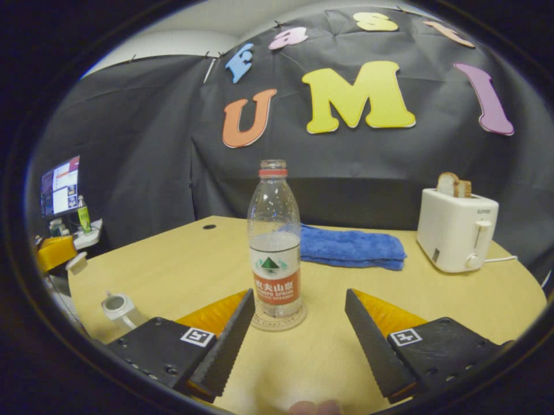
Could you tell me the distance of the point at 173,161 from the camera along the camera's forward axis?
2.941 ft

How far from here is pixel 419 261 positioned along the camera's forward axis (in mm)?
297

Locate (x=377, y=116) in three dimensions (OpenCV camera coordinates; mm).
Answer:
(294, -329, 466)

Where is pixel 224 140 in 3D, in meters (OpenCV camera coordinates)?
(-0.270, -0.384, 0.882)

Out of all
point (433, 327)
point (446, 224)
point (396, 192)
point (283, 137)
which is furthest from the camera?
point (283, 137)

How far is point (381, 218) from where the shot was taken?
53.3 centimetres

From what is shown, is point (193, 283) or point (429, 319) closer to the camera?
point (429, 319)

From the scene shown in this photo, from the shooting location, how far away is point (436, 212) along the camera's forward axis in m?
0.289

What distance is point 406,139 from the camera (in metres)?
0.430

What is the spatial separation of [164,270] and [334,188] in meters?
0.562

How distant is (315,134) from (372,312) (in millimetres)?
634

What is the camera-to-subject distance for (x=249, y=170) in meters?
0.796

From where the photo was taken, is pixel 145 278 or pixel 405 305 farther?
pixel 145 278

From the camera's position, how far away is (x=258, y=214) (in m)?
0.179

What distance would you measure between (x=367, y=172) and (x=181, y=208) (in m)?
0.918

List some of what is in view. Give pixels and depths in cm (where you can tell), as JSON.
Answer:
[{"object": "coaster", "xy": [278, 321], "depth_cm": 19.7}, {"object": "water bottle", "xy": [274, 241]}, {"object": "wooden table", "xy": [196, 259], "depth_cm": 41.8}]

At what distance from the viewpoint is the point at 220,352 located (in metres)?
0.058

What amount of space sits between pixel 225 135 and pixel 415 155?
2.710ft
